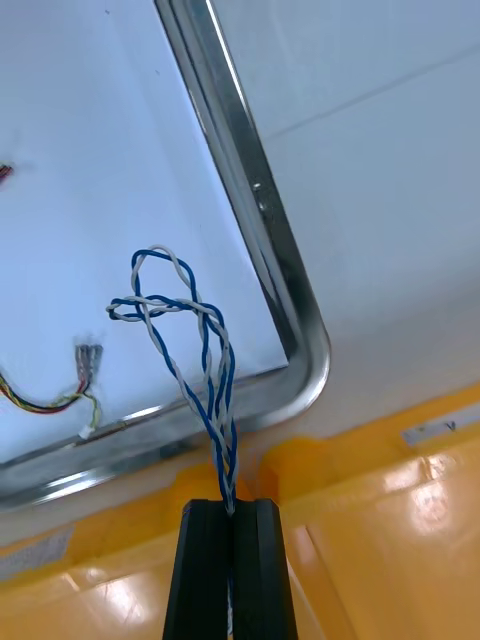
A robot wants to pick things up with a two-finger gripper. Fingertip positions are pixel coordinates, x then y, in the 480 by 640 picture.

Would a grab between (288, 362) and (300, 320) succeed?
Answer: No

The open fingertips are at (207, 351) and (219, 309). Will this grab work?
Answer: Yes

